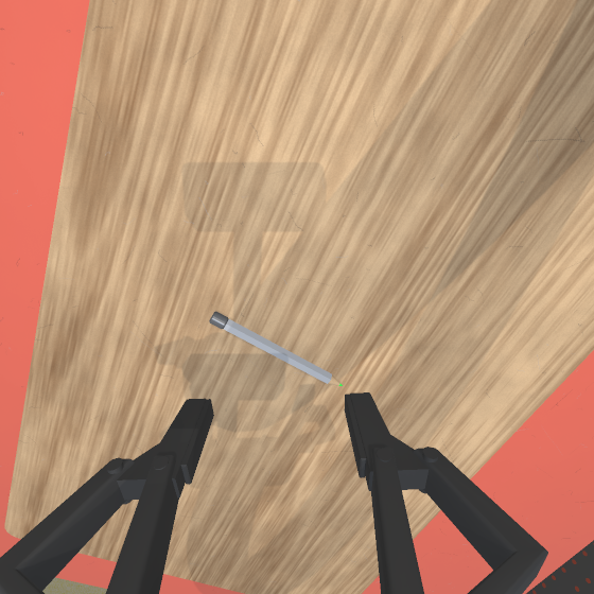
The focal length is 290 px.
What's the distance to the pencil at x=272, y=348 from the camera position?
About 0.203 m
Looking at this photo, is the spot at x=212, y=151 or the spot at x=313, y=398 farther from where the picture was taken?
The spot at x=313, y=398
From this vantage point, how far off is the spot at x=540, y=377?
About 0.224 m
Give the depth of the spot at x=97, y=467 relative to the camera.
About 0.254 m
